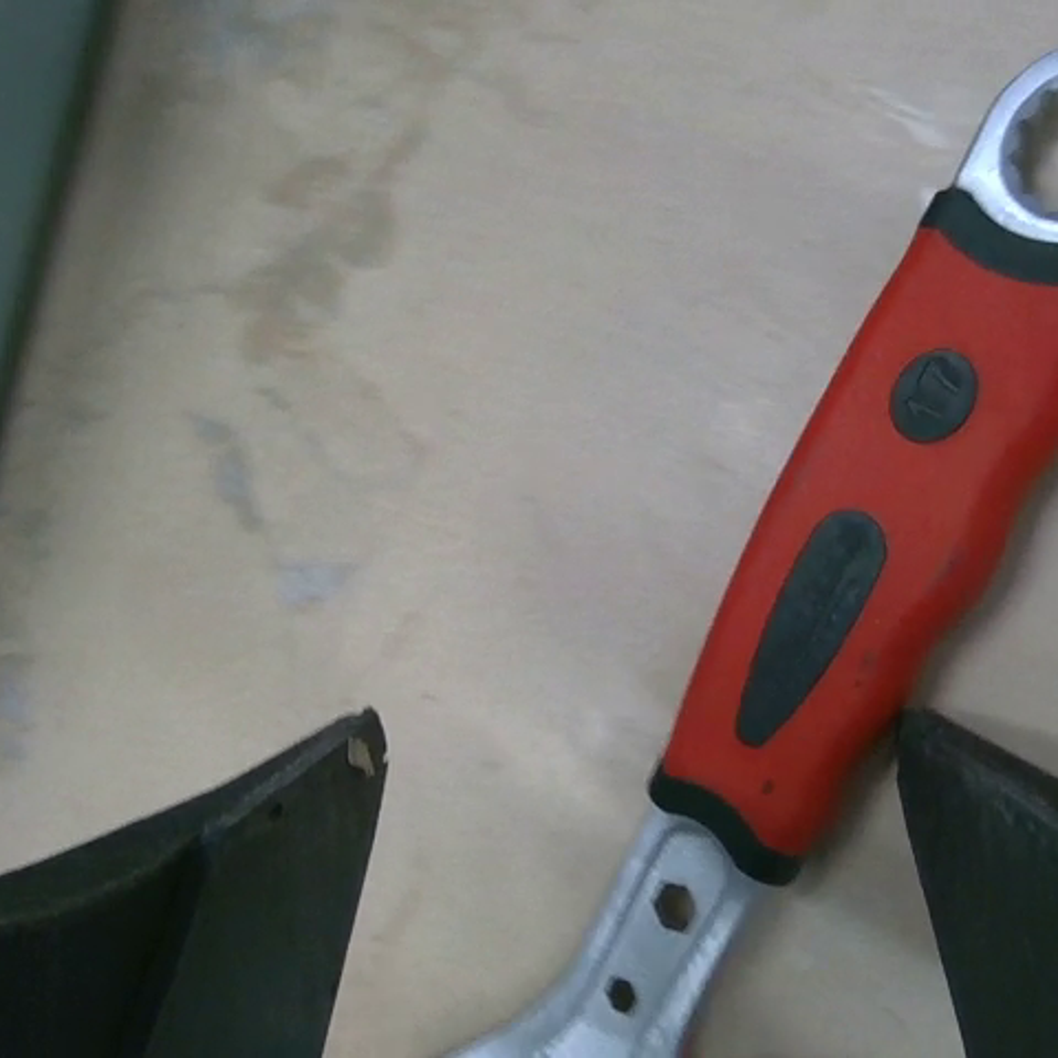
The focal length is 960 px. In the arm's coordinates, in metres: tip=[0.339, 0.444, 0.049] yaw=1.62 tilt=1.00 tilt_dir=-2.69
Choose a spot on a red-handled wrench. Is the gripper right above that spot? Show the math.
Red-handled wrench: at (955, 395)
Going straight down, the gripper lands at: (672, 705)
Offset right in the picture ≈ 0.046 m
Offset up in the picture ≈ 0.046 m
Picture right, in the arm's axes = (cos(yaw), sin(yaw)) = (cos(1.62), sin(1.62)) = (-0.049, 0.999)
Picture up, in the arm's axes = (-sin(yaw), cos(yaw)) = (-0.999, -0.049)
Move = offset right × picture right + offset up × picture up = 0.046 × (-0.049, 0.999) + 0.046 × (-0.999, -0.049) = (-0.048, 0.044) m
New position = tip + move = (0.339, 0.444) + (-0.048, 0.044) = (0.291, 0.488) m
Distance to move = √((-0.048)² + 0.044²) = 0.065 m
Lined up (within 0.02 m)? 0.065 ≥ 0.02, so no
